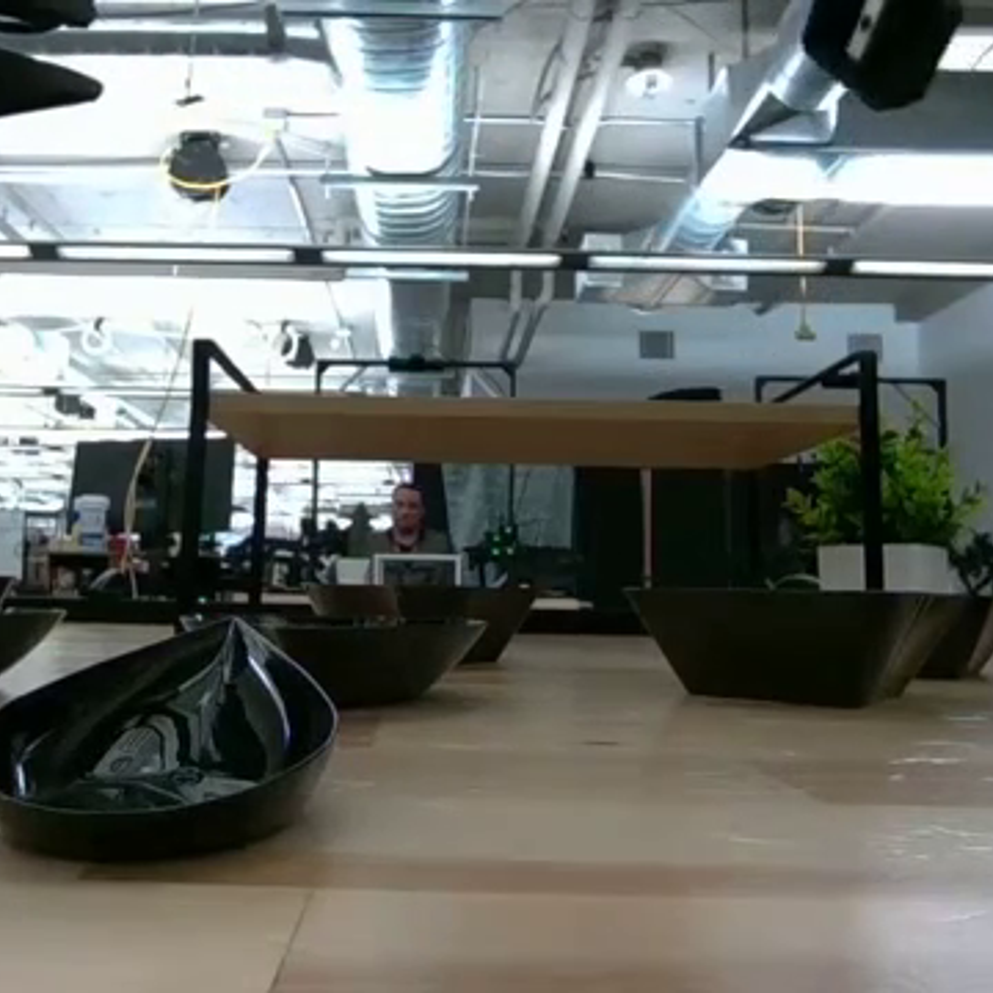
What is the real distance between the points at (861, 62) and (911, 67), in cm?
2.5
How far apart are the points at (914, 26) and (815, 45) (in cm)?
5.4
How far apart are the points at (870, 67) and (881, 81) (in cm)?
1.0
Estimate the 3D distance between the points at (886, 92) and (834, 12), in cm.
5.5
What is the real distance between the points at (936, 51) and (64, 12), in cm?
33.0
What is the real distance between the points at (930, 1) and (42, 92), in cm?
35.0
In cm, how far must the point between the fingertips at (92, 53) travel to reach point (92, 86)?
1.5
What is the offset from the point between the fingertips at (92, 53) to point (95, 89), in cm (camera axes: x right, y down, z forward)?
-0.3, 1.0, 1.1
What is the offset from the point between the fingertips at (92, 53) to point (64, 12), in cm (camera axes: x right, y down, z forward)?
-0.3, -0.5, -2.1
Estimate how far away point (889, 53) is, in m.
0.37
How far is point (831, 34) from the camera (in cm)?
38.2
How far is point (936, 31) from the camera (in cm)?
33.4
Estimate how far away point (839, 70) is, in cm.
37.2
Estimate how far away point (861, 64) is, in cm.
36.4
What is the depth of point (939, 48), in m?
0.34
